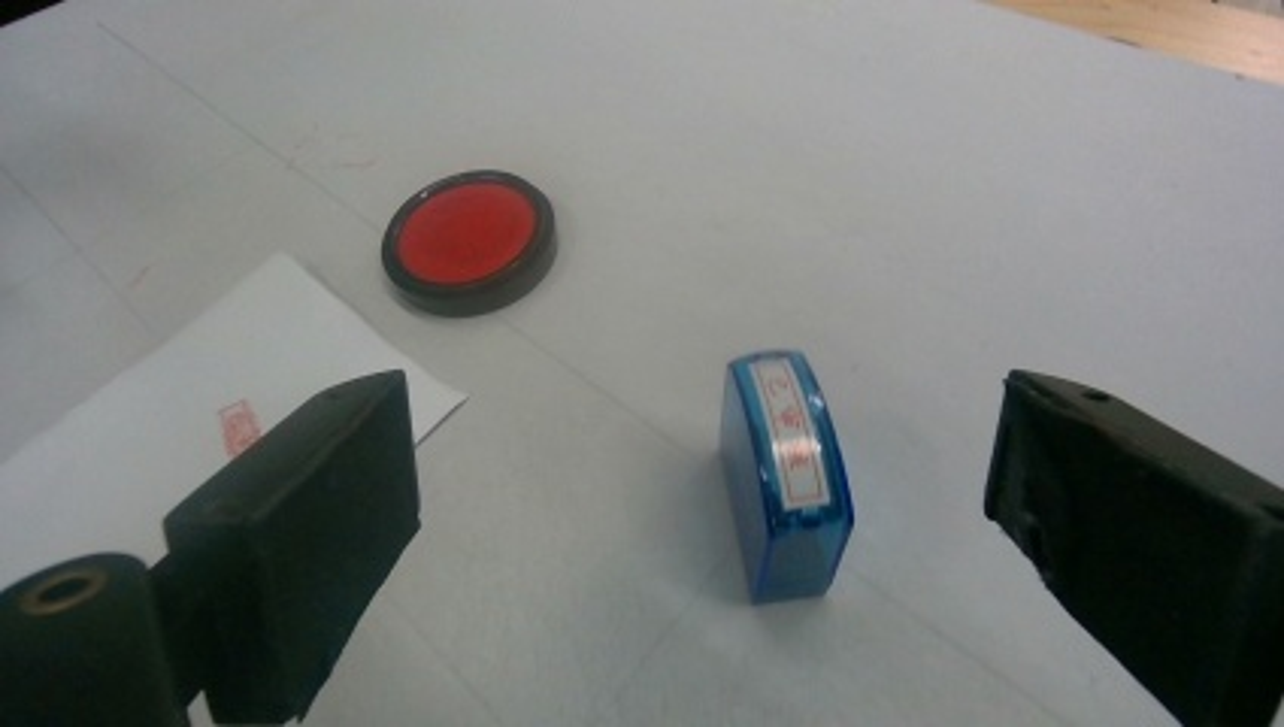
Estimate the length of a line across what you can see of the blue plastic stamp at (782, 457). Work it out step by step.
Actual span ≈ 6.7 cm
Opposite edges: (761, 352), (810, 596)
Span in the image = √((810 − 761)² + (596 − 352)²) = 249 px
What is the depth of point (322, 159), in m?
0.31
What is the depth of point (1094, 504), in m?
0.07
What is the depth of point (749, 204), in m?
0.27
